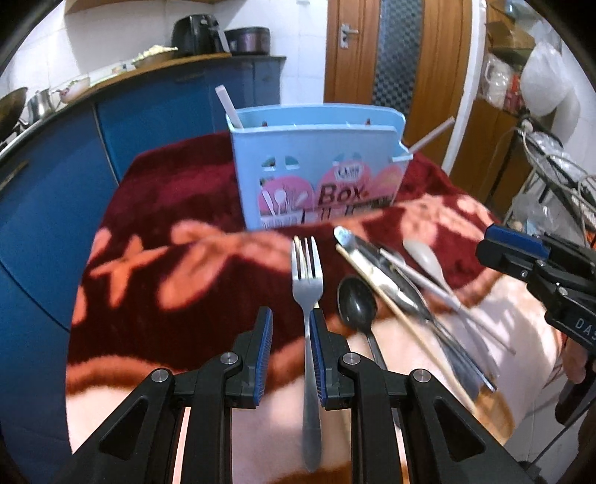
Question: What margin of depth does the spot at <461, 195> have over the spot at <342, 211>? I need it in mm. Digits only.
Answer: 53

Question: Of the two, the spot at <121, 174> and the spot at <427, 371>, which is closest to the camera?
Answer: spot at <427, 371>

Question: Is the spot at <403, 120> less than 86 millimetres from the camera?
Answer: no

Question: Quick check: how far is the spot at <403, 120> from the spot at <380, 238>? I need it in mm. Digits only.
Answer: 146

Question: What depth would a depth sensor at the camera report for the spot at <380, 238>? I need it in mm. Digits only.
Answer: 220

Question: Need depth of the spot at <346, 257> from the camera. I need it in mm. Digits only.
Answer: 196

